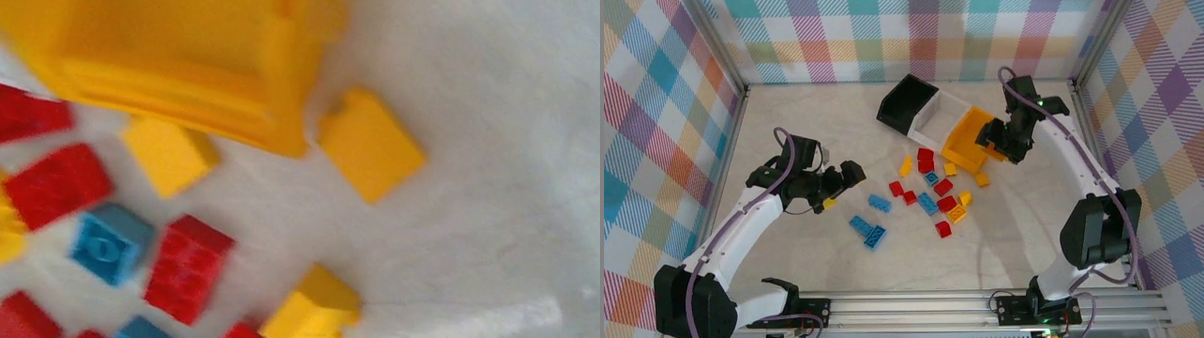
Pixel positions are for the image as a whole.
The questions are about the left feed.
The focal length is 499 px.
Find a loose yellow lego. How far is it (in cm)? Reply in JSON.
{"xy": [371, 145], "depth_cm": 20.6}
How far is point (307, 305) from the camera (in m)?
0.220
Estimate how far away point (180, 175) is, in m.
0.236
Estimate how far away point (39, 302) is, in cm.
31.0
